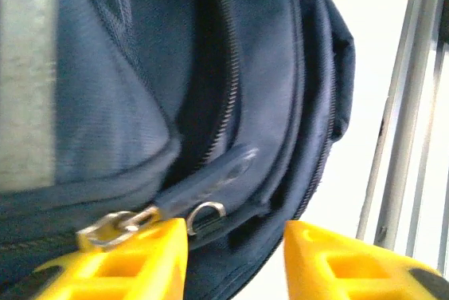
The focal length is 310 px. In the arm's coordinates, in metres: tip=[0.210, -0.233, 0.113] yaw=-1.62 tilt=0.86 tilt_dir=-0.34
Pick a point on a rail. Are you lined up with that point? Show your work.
Rail: at (405, 87)
Spot straight below the gripper: (225, 236)
Error right in the image: about 0.194 m
Error up in the image: about 0.127 m
Image right, in the arm's axes = (cos(yaw), sin(yaw)) = (cos(-1.62), sin(-1.62)) = (-0.049, -0.999)
Image up, in the arm's axes = (-sin(yaw), cos(yaw)) = (0.999, -0.049)
Move = error right * image right + error up * image up = 0.194 * (-0.049, -0.999) + 0.127 * (0.999, -0.049) = (0.117, -0.200) m
New position = tip + move = (0.210, -0.233) + (0.117, -0.200) = (0.327, -0.433) m
Distance to move = sqrt(0.117^2 + (-0.200)^2) = 0.232 m
Lined up (within 0.02 m)? 0.232 >= 0.02, so no
